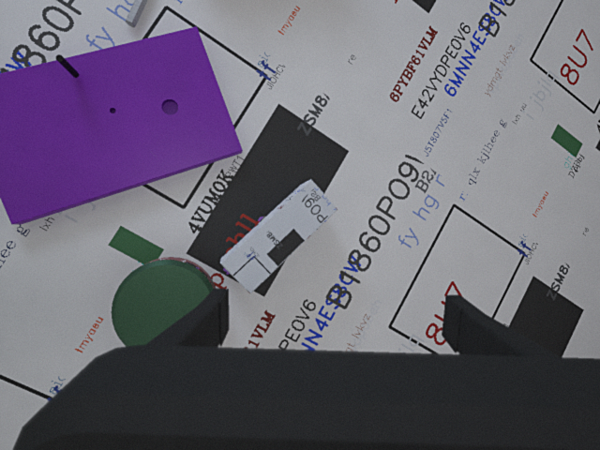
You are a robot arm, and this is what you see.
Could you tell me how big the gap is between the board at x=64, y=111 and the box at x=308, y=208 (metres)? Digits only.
0.06
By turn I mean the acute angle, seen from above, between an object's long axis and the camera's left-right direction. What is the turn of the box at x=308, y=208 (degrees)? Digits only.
43
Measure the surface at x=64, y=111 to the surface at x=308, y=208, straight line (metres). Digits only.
0.22
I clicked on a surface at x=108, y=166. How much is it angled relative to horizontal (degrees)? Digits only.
0
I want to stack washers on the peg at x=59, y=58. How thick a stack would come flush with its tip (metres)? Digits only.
0.03
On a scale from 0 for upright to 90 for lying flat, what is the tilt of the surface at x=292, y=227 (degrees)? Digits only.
90
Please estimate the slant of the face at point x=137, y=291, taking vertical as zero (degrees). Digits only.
90
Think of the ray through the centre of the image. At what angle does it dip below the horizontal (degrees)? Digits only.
78
